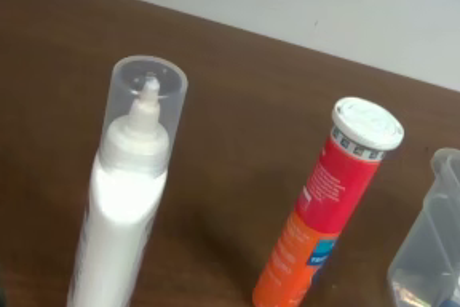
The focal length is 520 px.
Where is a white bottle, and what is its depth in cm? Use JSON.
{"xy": [150, 82], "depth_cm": 20.1}
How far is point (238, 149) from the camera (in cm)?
42.4
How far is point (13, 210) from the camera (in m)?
0.302
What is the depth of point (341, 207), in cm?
25.7
